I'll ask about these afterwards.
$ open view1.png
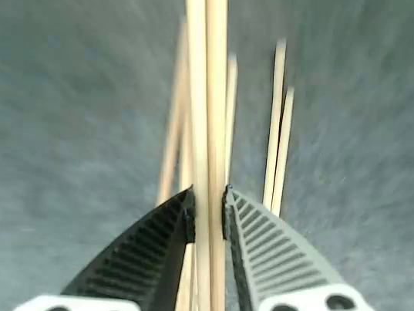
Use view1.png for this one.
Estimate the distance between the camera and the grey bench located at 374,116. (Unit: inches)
7.9
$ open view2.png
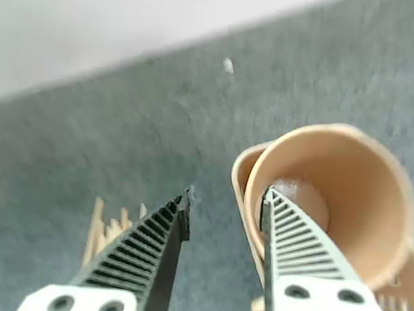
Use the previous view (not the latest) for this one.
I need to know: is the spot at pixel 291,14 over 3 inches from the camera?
yes
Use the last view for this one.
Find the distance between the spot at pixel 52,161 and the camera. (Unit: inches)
14.2
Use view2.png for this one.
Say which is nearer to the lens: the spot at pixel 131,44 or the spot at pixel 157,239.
spot at pixel 157,239
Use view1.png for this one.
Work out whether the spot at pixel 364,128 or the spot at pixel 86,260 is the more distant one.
spot at pixel 86,260
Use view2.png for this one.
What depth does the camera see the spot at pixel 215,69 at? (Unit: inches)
14.5
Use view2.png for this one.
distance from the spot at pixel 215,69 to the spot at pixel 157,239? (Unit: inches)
11.7
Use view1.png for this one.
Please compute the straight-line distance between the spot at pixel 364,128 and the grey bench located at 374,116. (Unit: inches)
0.4
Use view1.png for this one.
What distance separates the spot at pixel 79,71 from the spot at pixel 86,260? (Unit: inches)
5.3
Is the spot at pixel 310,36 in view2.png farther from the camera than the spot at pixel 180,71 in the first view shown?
yes
